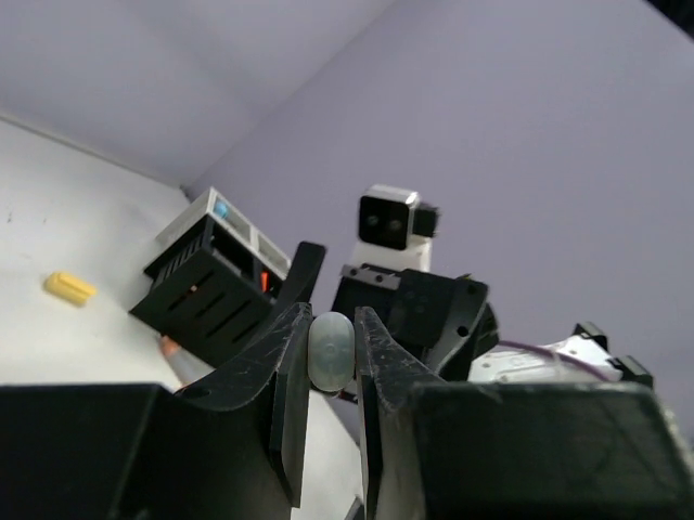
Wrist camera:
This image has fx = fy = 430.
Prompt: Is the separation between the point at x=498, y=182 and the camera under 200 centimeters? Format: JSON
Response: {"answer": true}

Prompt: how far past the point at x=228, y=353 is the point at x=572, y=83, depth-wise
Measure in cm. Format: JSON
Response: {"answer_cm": 22.2}

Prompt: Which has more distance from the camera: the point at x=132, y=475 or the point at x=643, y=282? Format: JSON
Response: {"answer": "point at x=643, y=282"}

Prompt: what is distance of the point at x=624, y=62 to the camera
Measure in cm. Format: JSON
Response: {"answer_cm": 77.7}

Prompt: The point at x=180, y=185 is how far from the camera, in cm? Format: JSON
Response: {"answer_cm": 98.8}

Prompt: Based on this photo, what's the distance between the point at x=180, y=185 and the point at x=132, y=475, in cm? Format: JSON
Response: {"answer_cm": 105.0}

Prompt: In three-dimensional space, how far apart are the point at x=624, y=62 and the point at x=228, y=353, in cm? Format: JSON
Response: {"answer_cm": 86.1}

